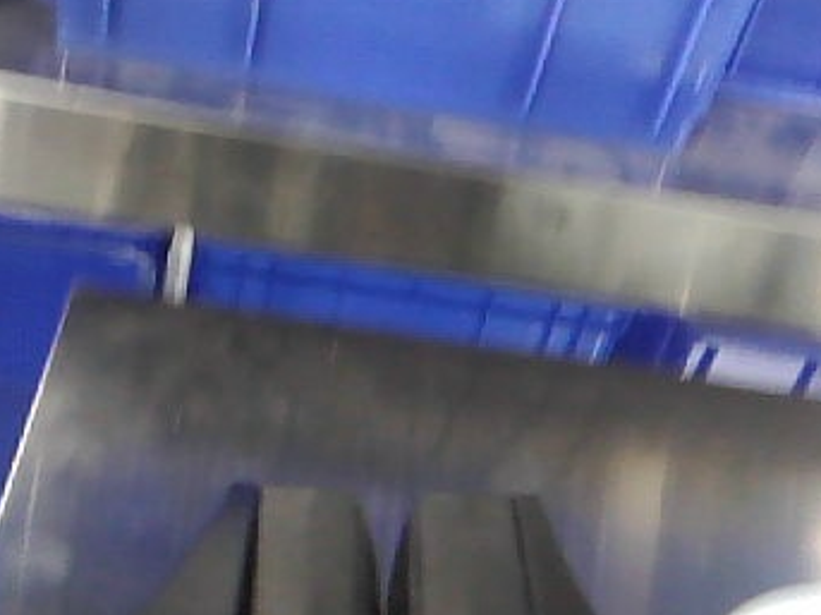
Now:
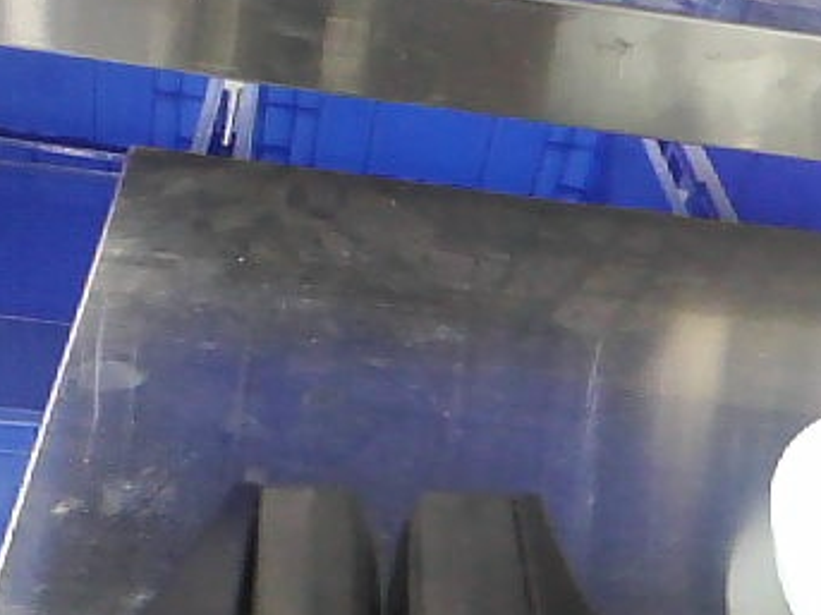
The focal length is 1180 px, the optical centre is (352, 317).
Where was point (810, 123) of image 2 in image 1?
[744, 290]
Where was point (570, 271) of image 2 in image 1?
[507, 431]
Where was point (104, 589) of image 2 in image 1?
out of view
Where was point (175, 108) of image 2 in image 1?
hidden
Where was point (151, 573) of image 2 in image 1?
out of view
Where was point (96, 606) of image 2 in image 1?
out of view
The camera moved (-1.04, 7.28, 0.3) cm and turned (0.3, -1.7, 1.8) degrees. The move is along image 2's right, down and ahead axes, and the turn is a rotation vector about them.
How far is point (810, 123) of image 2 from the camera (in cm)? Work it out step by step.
Same point in image 1: (744, 290)
Lens distortion: small
With the camera's turn undone = (744, 290) rotated by (-0.3, 1.7, -1.8) degrees = (782, 283)
Parallax in y = 283 − 123 = 160 px
Pixels from centre = 283 − 317 = -34 px
Depth = (focal length × move down − pixels from centre × move ahead) / parallax = (1180 × 7.28 − (-34) × 0.3) / 160 = (8590.4 − (-10.2)) / 160 = 8600.6 / 160 = 53.8 cm
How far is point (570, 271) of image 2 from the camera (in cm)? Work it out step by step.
Same point in image 1: (507, 431)
Lens distortion: small
With the camera's turn undone = (507, 431) rotated by (-0.3, 1.7, -1.8) degrees = (546, 432)
Parallax in y = 432 − 271 = 161 px
Pixels from centre = 432 − 317 = 115 px
Depth = (focal length × move down − pixels from centre × move ahead) / parallax = (1180 × 7.28 − 115 × 0.3) / 161 = (8590.4 − 34.5) / 161 = 8555.9 / 161 = 53.1 cm
